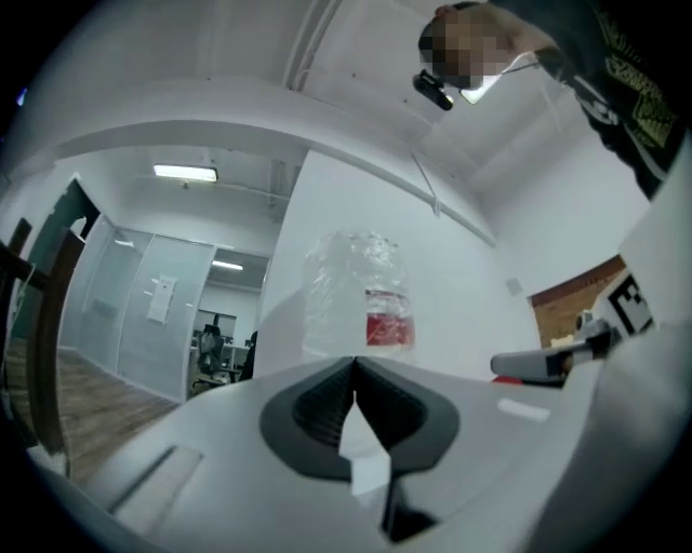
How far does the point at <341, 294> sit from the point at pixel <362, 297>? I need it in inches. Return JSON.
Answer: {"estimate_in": 1.6}
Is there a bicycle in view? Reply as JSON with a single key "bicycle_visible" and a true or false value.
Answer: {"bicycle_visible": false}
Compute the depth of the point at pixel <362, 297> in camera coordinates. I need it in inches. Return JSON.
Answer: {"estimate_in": 11.1}
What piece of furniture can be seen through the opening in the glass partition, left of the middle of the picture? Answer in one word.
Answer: Chair
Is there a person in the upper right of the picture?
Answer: Yes, there is.
